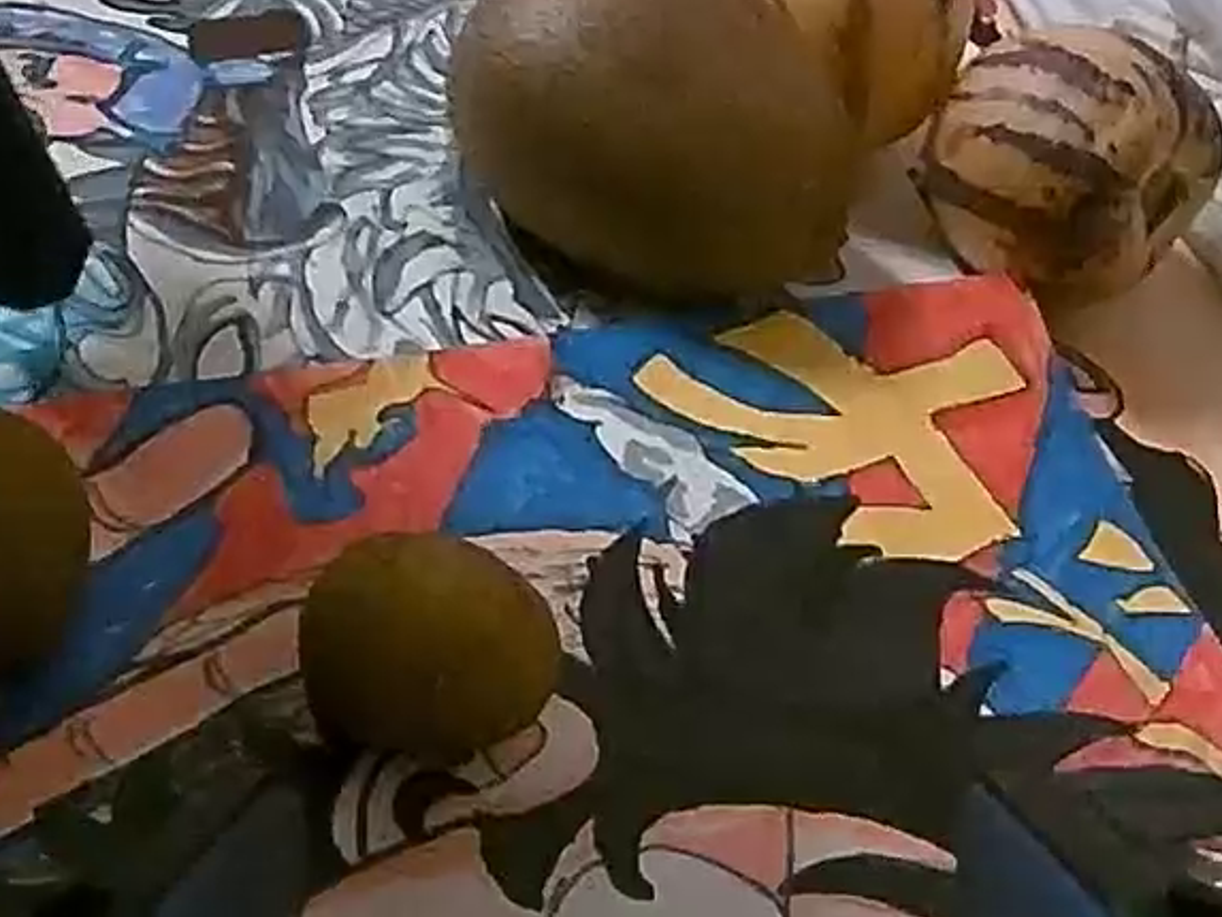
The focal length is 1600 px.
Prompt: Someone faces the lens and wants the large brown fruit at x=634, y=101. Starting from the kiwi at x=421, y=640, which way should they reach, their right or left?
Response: Left.

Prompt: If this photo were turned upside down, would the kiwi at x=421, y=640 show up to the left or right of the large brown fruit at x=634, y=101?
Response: Right.

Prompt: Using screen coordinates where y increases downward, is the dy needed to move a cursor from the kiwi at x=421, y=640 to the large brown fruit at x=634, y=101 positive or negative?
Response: Negative.

